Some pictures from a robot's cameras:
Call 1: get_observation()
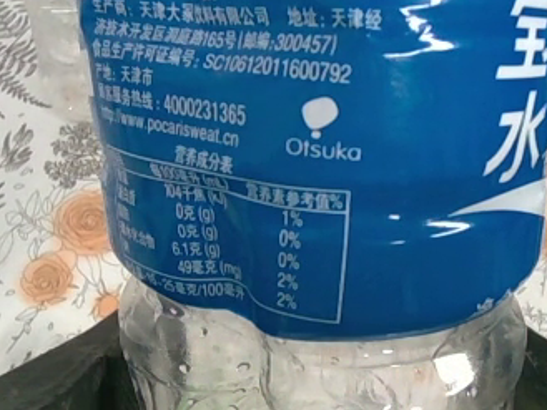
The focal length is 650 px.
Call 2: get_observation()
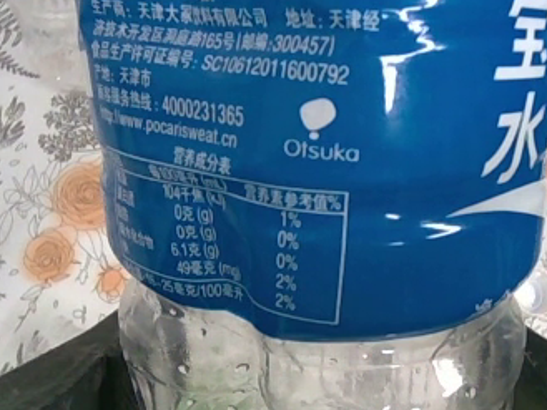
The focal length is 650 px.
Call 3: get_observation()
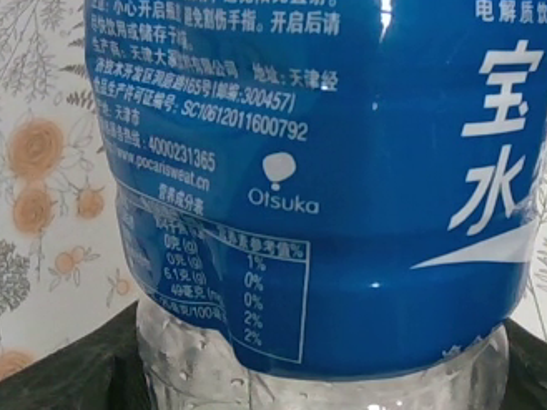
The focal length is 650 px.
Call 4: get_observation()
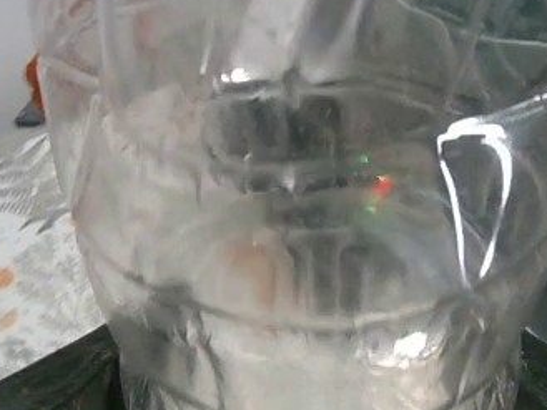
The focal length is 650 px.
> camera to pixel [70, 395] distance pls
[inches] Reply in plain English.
Judging by eye, pixel [70, 395] is 3.4 inches from the camera.
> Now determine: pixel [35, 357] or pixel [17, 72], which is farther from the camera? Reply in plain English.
Between pixel [17, 72] and pixel [35, 357], the one that lies farther from the camera is pixel [17, 72].
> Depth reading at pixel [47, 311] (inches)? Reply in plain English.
The camera sees pixel [47, 311] at a depth of 21.3 inches.
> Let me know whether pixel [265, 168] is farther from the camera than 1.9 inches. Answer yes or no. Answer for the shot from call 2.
Yes.
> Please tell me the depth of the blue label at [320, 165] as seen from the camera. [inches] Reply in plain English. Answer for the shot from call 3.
From the lens, the blue label at [320, 165] is about 2.5 inches away.
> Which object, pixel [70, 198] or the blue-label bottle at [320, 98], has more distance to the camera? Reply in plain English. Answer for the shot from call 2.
Seen from the camera, of pixel [70, 198] and the blue-label bottle at [320, 98] the further one is pixel [70, 198].
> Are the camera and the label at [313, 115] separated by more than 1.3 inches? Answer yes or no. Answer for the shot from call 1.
Yes.
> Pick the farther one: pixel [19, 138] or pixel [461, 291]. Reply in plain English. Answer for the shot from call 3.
Between pixel [19, 138] and pixel [461, 291], the object deeper in the scene is pixel [19, 138].
